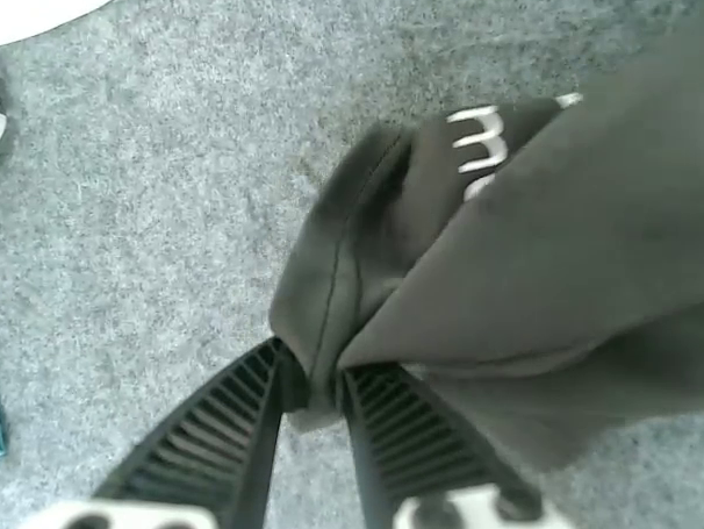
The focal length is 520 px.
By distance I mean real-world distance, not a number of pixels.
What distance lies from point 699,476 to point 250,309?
19.6 cm

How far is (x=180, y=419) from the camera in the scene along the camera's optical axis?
9.7 cm

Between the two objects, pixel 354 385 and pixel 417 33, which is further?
pixel 417 33

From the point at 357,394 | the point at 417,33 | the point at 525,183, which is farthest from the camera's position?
the point at 417,33

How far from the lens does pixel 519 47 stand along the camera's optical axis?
0.20 m

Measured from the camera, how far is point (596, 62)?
0.20 m

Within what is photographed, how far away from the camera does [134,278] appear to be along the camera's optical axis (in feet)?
0.69

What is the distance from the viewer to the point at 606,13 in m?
0.20

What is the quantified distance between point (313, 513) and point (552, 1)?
22.3 centimetres

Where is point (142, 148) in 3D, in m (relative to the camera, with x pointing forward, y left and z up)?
(0.206, 0.083, 0.046)

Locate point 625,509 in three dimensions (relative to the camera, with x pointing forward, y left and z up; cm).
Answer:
(21.9, -11.3, -10.1)

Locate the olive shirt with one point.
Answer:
[521,272]

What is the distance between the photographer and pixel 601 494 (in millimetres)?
219

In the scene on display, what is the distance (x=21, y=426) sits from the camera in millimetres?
221

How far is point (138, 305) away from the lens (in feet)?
0.70

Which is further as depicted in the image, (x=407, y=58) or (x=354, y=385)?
(x=407, y=58)

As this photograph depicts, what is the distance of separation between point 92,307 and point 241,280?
6.3cm

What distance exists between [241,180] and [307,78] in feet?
0.15
